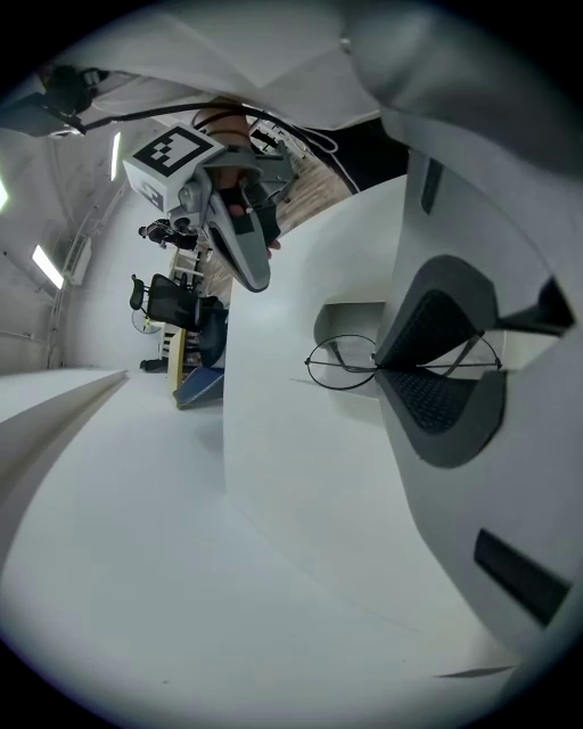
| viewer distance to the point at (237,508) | 33 cm. |
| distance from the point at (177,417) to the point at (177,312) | 82 cm. |
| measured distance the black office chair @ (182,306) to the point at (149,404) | 79 cm. |
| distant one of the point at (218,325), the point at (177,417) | The point at (218,325). |
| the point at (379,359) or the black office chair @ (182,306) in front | The point at (379,359). |
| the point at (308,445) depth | 21 cm. |
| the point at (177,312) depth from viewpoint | 118 cm. |
